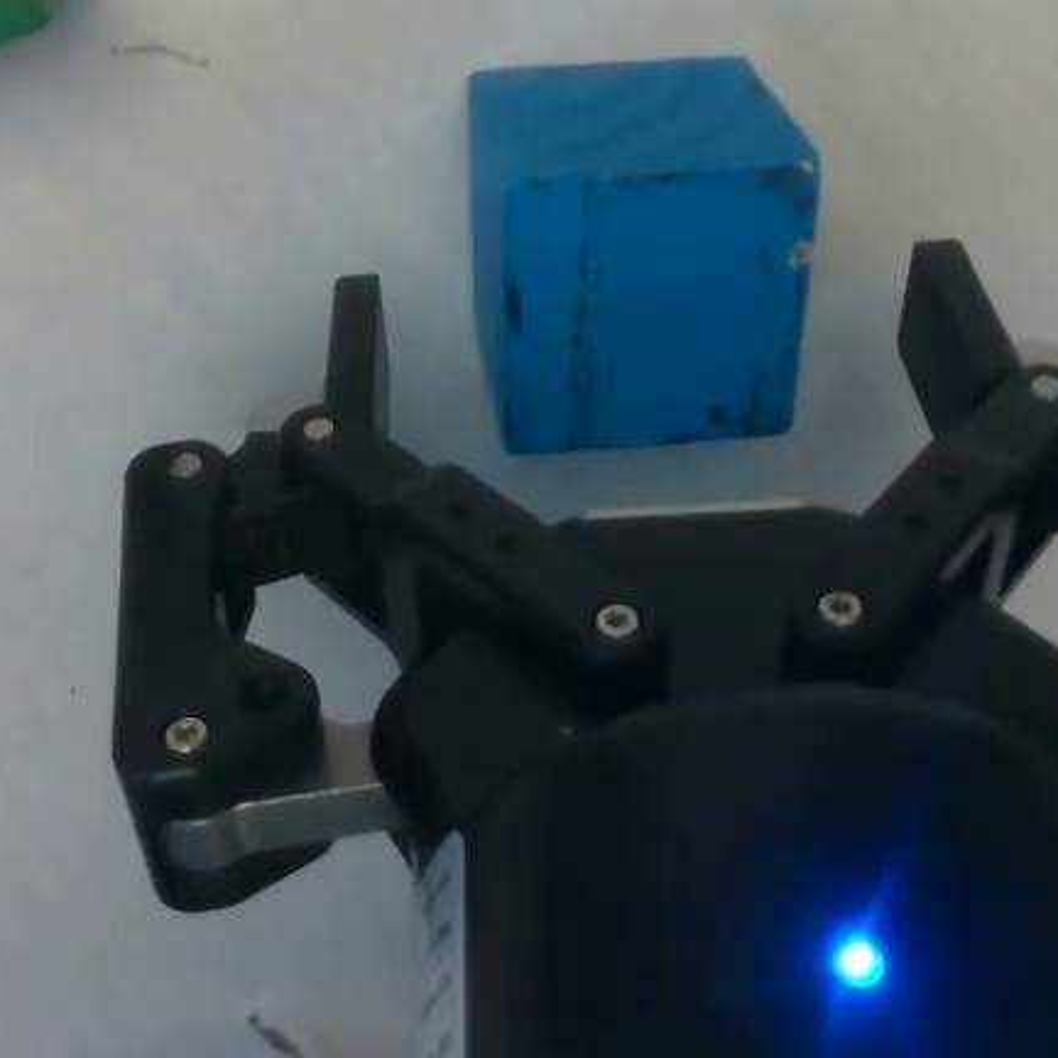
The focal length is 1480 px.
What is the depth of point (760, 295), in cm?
23.3
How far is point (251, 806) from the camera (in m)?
0.14
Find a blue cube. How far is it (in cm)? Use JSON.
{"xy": [642, 189], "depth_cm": 22.1}
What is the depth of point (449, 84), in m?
0.26
